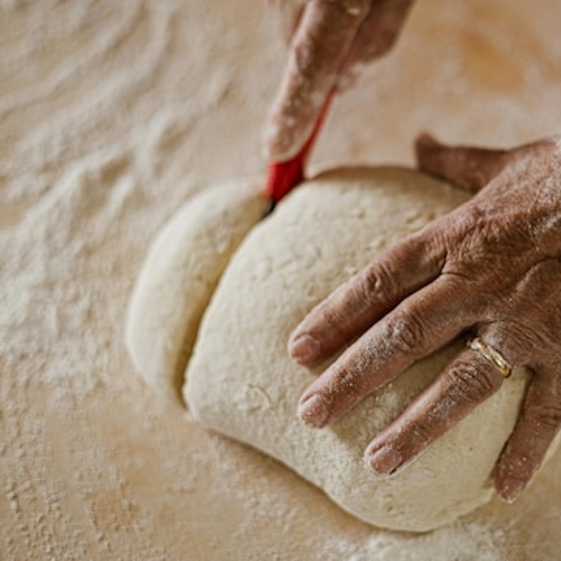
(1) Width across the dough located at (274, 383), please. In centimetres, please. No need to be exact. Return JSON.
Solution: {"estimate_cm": 15}
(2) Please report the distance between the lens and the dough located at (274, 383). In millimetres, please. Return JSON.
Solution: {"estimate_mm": 608}
